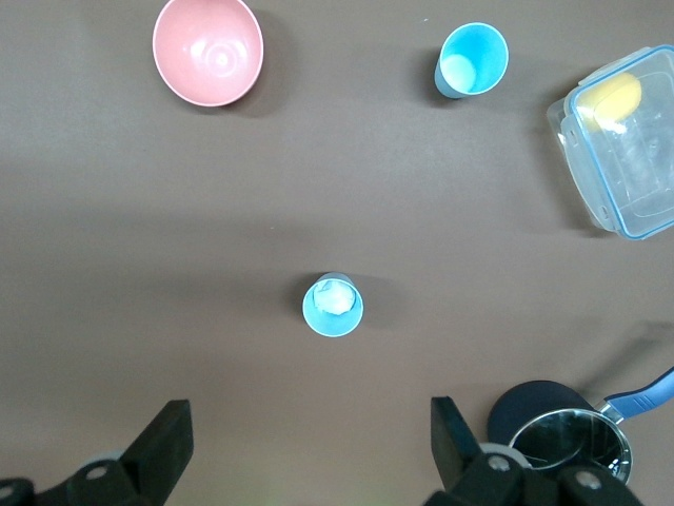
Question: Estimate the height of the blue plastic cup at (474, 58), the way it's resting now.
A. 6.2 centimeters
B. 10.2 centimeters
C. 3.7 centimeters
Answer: A

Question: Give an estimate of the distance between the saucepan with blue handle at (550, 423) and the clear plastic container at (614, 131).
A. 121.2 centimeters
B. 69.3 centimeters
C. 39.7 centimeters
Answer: C

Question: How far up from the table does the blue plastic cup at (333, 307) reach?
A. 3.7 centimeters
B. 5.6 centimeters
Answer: B

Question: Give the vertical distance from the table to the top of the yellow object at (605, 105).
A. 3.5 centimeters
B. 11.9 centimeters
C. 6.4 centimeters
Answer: C

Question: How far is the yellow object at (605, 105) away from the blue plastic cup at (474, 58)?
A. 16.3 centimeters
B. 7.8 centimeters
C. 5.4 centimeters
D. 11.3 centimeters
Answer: A

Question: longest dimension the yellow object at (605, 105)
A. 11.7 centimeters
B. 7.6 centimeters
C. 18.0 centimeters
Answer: B

